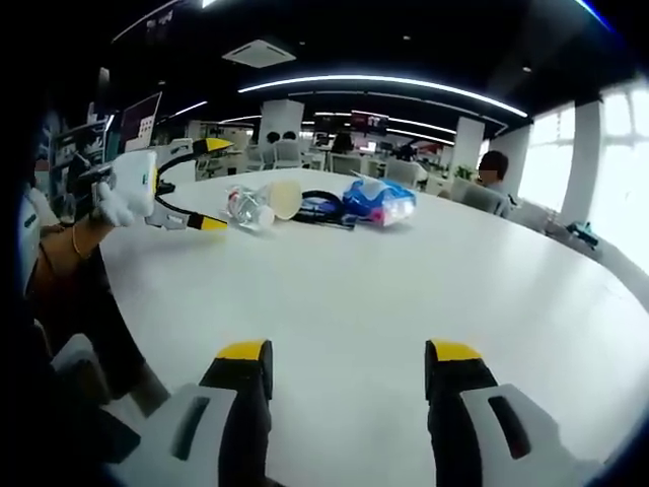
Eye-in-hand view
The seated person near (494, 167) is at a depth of 137 centimeters.
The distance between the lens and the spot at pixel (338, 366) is 14 centimeters.
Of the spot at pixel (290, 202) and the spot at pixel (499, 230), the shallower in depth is the spot at pixel (290, 202).
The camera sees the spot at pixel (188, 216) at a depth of 24 centimeters.
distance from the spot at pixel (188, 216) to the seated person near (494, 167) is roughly 197 centimeters
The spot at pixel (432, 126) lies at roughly 462 centimeters from the camera.
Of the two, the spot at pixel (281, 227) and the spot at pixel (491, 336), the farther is the spot at pixel (281, 227).
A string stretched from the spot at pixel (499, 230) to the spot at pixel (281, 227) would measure 75 centimeters.
